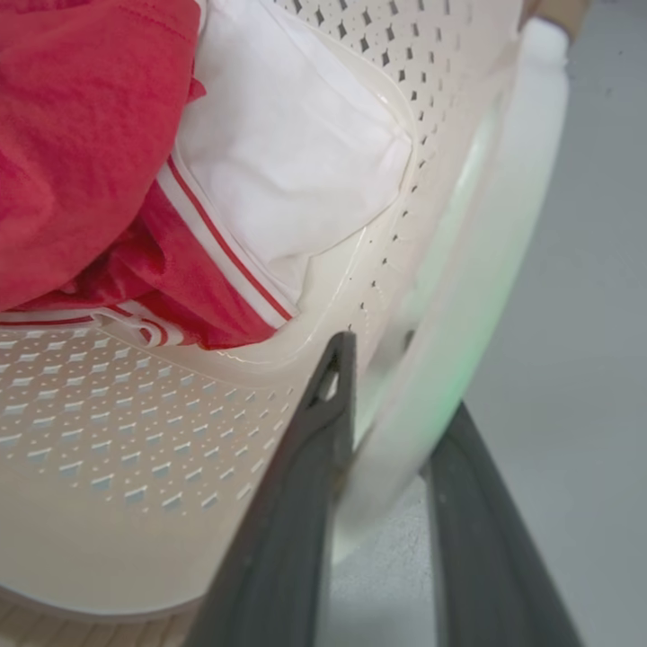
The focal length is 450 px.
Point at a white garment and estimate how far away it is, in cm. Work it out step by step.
Position in the image: (272, 142)
Edge pixels: (204, 197), (343, 65)
Apparent size = sqrt((343 - 204)**2 + (197 - 65)**2) = 192 px
Physical size ~ 10.2 cm
Depth = focal length * physical size / apparent size = 450 * 10.2 / 192 = 23.9 cm
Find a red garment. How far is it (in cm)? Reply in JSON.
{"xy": [37, 88], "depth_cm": 16.9}
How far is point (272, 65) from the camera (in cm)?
22.5
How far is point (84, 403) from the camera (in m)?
0.193
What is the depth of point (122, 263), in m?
0.234
